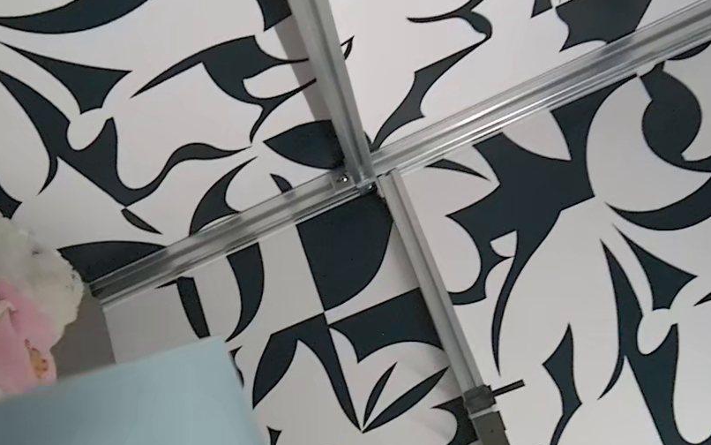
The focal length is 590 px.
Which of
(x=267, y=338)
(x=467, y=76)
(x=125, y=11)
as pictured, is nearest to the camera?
(x=125, y=11)

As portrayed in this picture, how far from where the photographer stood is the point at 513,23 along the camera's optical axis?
0.713 m

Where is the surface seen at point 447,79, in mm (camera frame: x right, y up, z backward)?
(106, 155, -761)

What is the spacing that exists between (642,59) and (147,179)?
0.663m

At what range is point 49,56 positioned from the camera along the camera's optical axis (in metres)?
0.465

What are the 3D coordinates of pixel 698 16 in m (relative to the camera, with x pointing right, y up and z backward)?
(0.437, 0.241, -0.863)

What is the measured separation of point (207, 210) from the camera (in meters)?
0.803

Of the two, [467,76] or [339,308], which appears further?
[339,308]

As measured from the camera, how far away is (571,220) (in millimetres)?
827

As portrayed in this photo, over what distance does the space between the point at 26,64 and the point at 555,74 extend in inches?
25.85

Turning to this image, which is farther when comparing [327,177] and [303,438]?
[327,177]

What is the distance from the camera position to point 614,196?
830mm

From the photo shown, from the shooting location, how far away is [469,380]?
755mm

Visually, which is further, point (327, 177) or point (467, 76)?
point (327, 177)

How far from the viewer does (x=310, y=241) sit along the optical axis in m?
0.862

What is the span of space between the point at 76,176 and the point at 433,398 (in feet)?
1.660

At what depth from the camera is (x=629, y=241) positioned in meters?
0.810

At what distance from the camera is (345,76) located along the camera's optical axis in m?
0.598

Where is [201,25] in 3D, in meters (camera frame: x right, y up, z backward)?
(-0.131, 0.151, -0.511)

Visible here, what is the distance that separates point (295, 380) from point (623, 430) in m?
0.416

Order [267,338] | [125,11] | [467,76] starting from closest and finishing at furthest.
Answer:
[125,11] → [467,76] → [267,338]

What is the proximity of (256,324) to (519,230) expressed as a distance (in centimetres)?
38.1

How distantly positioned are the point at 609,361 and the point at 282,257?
0.450 metres
